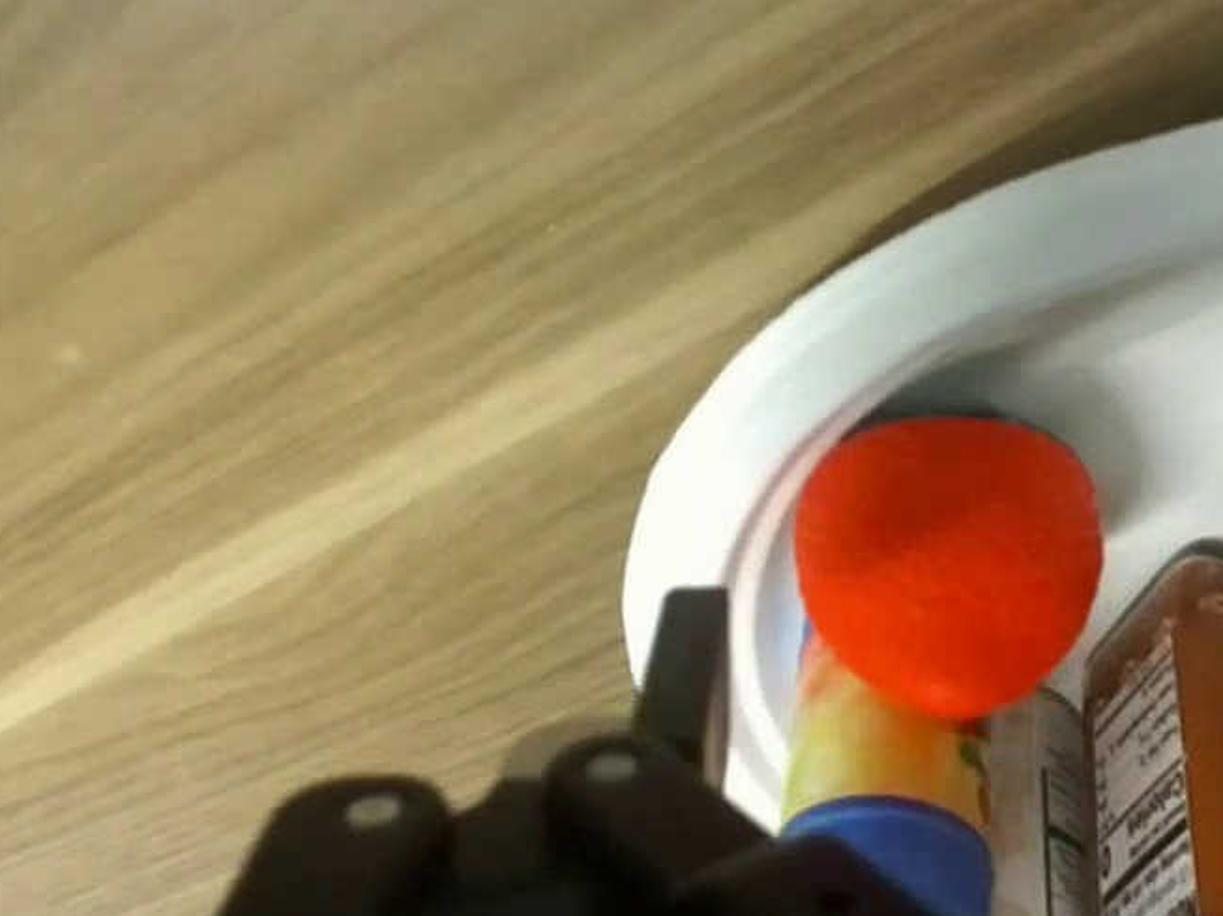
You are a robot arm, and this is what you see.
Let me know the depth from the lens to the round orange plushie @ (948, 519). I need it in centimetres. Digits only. 18.8
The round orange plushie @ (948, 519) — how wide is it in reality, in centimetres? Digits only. 4.3
